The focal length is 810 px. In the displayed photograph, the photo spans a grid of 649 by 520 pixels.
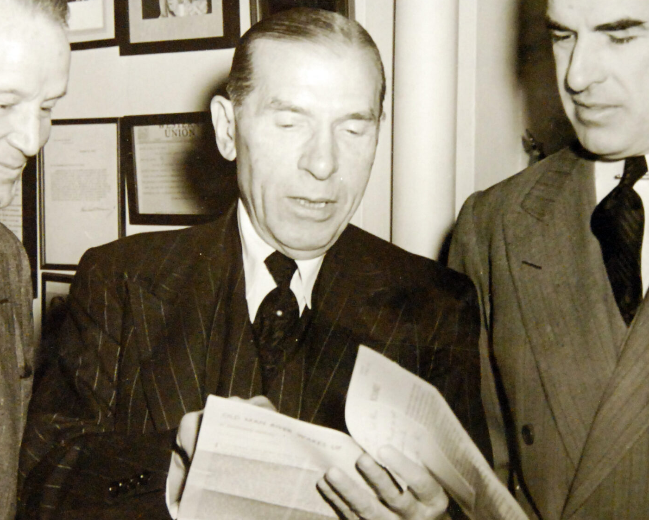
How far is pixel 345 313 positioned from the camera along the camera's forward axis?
1511 mm

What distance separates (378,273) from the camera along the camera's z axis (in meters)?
1.56

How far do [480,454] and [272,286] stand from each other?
1.77ft

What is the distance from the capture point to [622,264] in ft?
4.91

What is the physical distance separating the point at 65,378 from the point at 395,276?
666mm

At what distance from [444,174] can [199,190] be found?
0.76m

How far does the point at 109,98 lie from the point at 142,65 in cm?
16

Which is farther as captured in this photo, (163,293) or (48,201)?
(48,201)

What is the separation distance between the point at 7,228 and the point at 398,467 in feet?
3.59

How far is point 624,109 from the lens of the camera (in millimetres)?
1457

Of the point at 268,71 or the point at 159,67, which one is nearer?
the point at 268,71

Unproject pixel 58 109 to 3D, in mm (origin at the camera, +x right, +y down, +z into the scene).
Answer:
(-867, -490, 2656)

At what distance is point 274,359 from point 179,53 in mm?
1290

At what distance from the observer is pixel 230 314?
59.0 inches

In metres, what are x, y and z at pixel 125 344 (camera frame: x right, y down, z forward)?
(-0.38, 0.16, 1.53)

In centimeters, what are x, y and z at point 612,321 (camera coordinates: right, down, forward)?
(52, 11, 147)

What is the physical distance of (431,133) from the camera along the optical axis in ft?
6.66

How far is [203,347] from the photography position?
1.49 m

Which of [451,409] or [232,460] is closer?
[232,460]

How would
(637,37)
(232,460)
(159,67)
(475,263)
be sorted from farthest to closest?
1. (159,67)
2. (475,263)
3. (637,37)
4. (232,460)

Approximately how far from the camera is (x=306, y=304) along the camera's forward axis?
60.5 inches

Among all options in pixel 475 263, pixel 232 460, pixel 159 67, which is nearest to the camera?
pixel 232 460

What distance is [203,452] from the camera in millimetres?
1163
